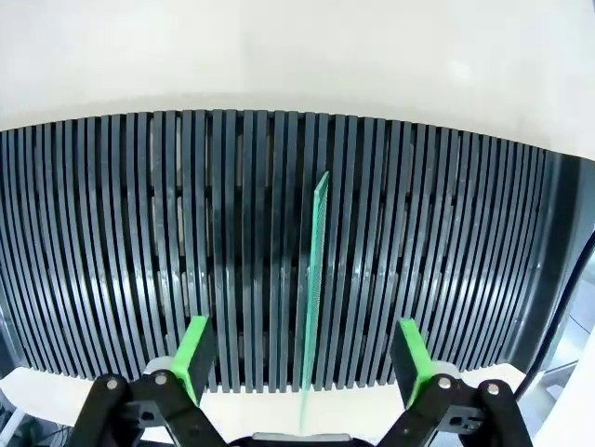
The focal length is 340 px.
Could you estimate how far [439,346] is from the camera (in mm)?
215

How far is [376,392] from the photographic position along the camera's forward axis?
0.247 metres

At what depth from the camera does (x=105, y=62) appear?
0.525ft

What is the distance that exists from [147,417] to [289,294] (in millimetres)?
116

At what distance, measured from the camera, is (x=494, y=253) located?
20.0cm

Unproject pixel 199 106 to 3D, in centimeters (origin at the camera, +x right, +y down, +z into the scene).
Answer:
(-5.5, -7.3, 17.6)

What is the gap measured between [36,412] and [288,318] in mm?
290

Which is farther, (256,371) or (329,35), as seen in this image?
(256,371)

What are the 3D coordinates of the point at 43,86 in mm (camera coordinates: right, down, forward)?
(-165, -96, 156)

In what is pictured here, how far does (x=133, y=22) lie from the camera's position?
15.5cm

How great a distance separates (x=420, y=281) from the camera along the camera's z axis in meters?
0.202

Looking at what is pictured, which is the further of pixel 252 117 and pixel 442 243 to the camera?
pixel 442 243

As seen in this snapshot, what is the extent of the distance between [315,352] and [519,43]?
0.272m

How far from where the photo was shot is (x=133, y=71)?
16.5cm

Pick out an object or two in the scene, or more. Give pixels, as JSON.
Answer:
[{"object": "thin green rectangular circuit board", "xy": [318, 242]}]

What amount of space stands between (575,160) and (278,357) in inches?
9.79

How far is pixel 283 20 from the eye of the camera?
0.167 m

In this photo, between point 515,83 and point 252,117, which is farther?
point 515,83
